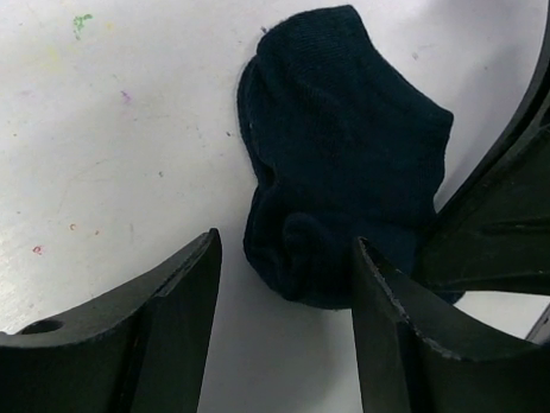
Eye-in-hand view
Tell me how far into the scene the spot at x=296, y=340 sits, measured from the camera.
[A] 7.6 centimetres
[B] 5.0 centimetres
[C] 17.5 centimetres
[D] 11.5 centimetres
C

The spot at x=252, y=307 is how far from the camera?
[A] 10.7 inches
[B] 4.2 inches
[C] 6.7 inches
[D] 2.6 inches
C

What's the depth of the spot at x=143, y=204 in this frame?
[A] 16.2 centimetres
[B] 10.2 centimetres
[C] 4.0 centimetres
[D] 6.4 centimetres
A

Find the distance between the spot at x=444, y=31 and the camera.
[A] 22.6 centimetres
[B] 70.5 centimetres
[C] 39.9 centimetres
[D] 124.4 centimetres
A

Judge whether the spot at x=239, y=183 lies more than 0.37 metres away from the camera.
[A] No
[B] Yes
A

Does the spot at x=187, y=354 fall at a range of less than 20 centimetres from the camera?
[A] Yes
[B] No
A

